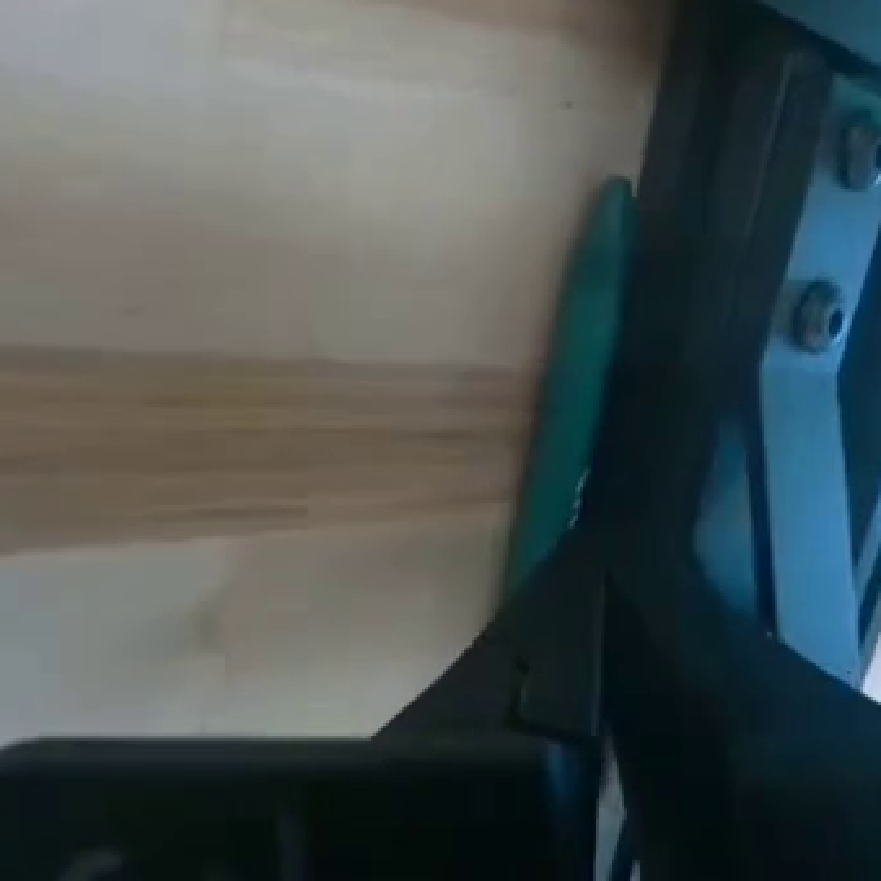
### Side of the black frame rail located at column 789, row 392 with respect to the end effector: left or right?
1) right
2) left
1)

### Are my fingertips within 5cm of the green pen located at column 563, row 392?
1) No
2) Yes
2)

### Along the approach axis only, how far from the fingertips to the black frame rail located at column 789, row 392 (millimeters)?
6mm

